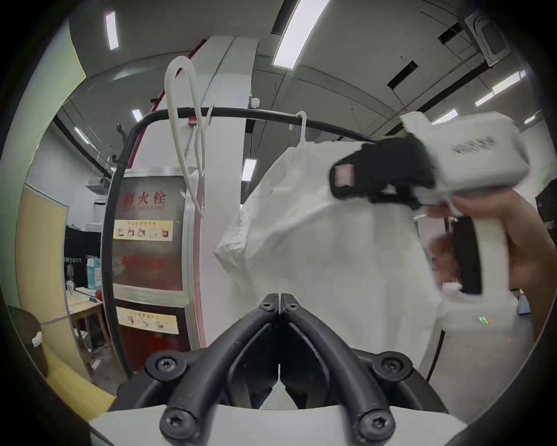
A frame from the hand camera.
which is nearer, the spot at (307, 98) or the spot at (142, 295)
Options: the spot at (307, 98) | the spot at (142, 295)
the spot at (142, 295)
What is the distance between the camera and the spot at (229, 305)?
Options: 5.840 m | 1.068 m | 1.882 m | 3.315 m
1.068 m
Camera-to-spot at (207, 172) range?
Options: 1.929 m | 1.183 m
1.183 m
Looking at this photo, would you say the spot at (350, 109) is nearer to the camera than the spot at (222, 288)?
Options: Yes | No
No
Given 0.8 m, is the spot at (197, 87) nearer the camera than that?
Options: No | Yes
No
Estimate, in the real 3D scene, the distance from the spot at (222, 288) to the spot at (307, 98).
Options: 2.582 m | 4.029 m
4.029 m
